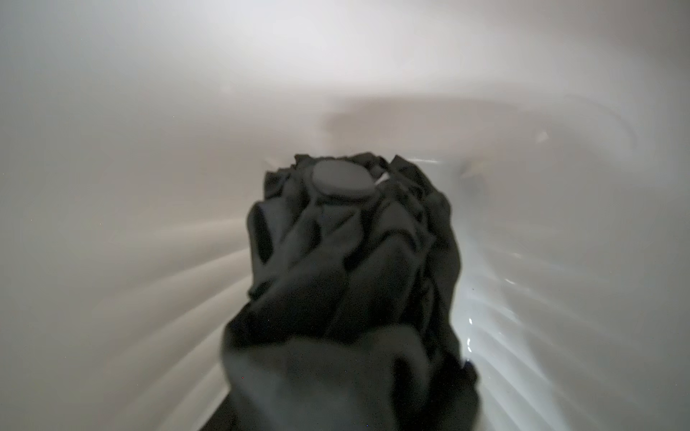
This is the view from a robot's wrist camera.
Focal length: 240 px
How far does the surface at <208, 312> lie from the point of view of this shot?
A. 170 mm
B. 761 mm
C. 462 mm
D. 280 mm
A
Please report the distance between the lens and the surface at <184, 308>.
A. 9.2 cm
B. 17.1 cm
B
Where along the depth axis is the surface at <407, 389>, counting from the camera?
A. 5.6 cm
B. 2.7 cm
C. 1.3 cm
A
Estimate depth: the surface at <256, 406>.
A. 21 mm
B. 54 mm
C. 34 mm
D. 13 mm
B
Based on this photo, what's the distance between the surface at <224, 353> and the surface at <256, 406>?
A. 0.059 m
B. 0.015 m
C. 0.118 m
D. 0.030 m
B
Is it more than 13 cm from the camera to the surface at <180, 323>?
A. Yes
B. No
A
